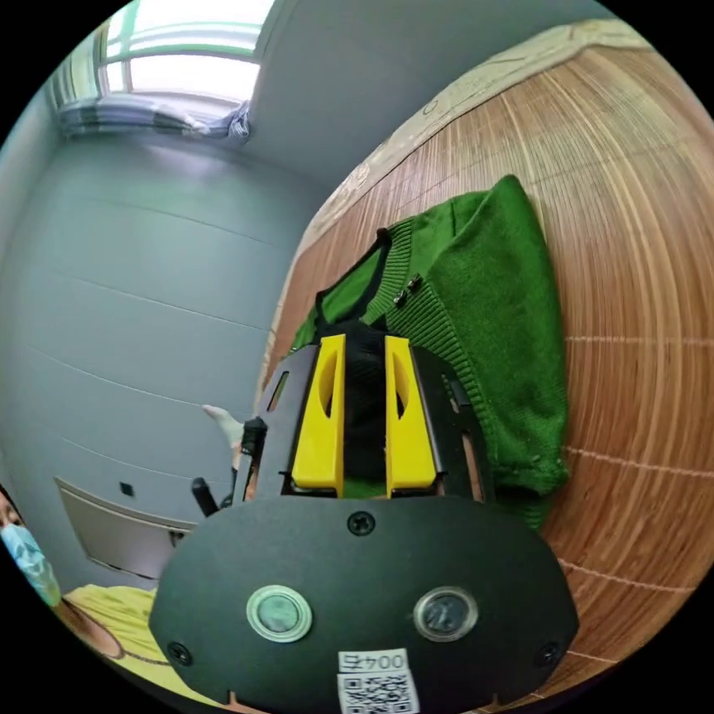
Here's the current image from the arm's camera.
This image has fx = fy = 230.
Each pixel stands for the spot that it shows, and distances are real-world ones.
Measure the straight-line distance from point (x=503, y=366) to point (x=239, y=395).

Estimated: 164.4 centimetres.

does point (x=286, y=308) sit closer to the lens than point (x=488, y=289) does

nope

Identify whichever of point (x=449, y=510) and point (x=431, y=294) lies farther from the camera.

The farther one is point (x=431, y=294).

How far off is point (x=205, y=371) from whoever took this picture?

That's 135.1 centimetres.

For point (x=503, y=366) and point (x=239, y=395), which is farther from the camera?

Point (x=239, y=395) sits farther back.

Can you measure point (x=286, y=308) to point (x=205, y=371)?

96.3 centimetres or so.

Report the point-to-point distance between point (x=431, y=294) and point (x=488, y=289).

Estimated: 5.6 centimetres.

